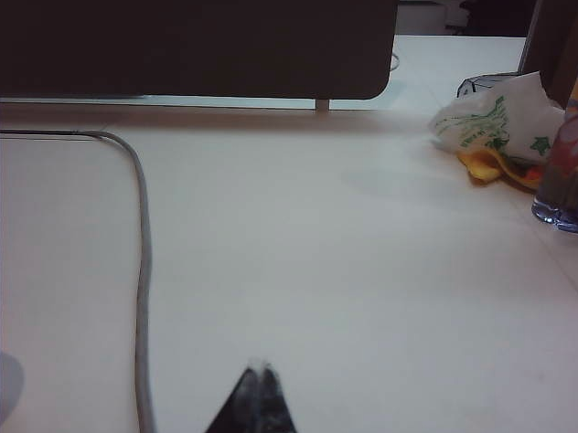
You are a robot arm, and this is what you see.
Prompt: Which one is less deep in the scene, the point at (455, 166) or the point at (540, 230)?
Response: point at (540, 230)

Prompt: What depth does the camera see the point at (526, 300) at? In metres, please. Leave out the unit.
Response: 0.312

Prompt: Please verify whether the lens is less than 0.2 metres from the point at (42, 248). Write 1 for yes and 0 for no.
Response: 0

